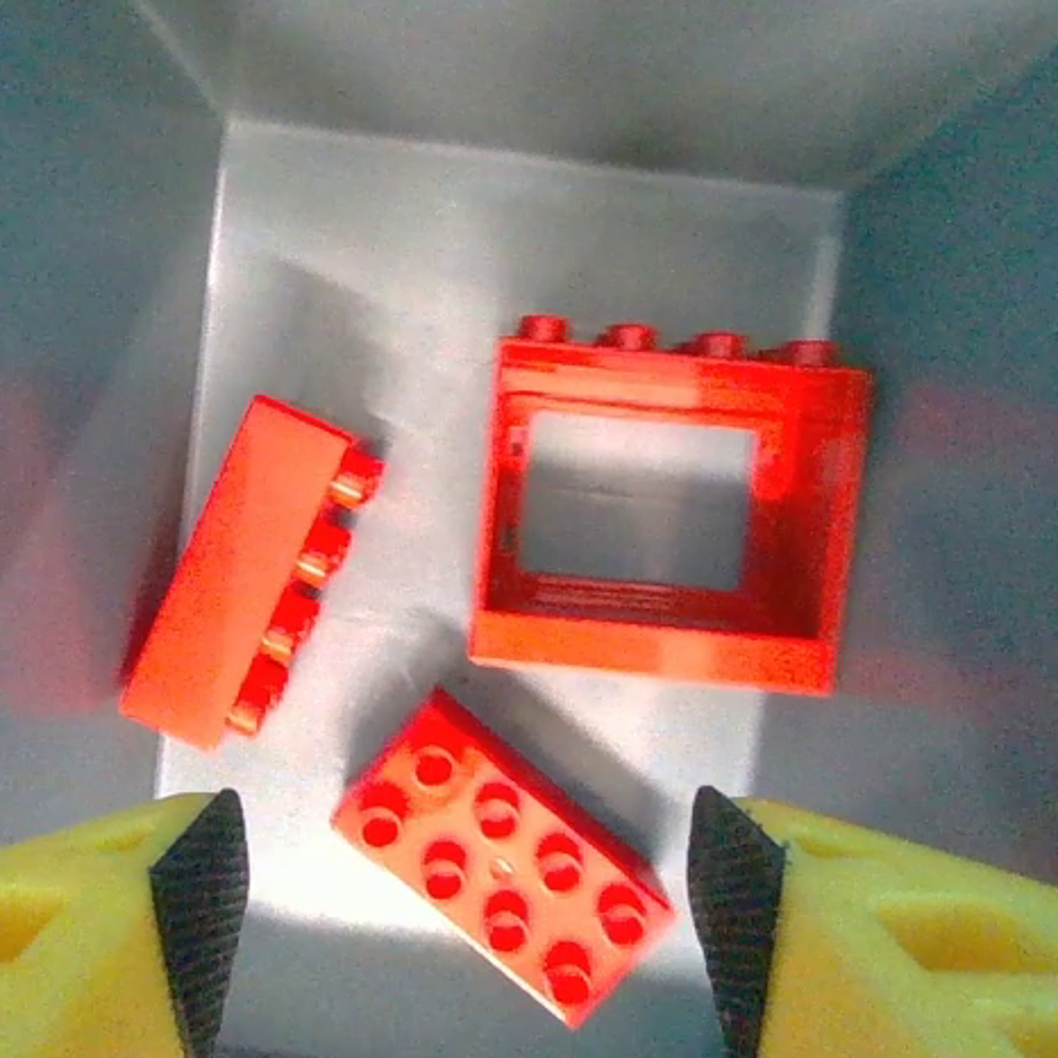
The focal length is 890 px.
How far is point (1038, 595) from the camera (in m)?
0.11
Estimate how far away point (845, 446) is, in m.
0.16
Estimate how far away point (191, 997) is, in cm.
8.0
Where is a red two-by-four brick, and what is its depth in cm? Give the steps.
Location: (502, 879)
Edges: (381, 753), (629, 970)
Span in pixels = sqrt((629 - 381)^2 + (970 - 753)^2) = 330 px
Actual span: about 6.5 cm
Depth = focal length * actual span / span in pixels = 890 * 6.5 / 330 = 17.5 cm
